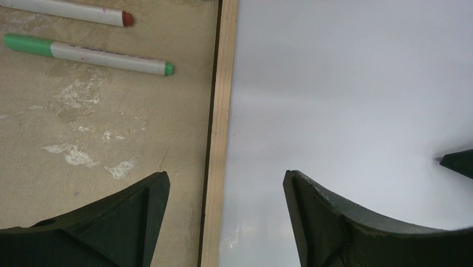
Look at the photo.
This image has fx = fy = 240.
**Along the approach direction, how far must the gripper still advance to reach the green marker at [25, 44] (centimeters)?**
9.4 cm

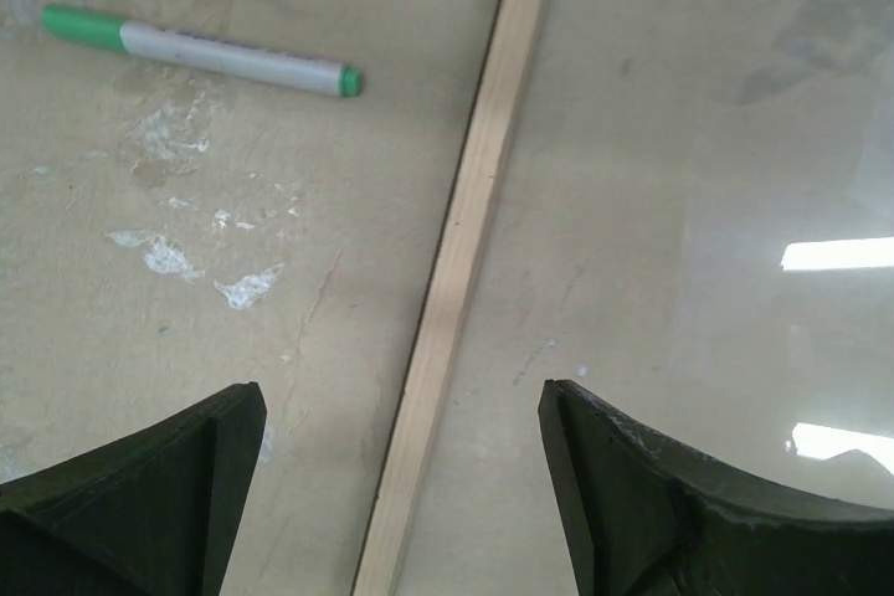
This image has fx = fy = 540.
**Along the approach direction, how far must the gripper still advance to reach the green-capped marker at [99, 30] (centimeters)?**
13.7 cm

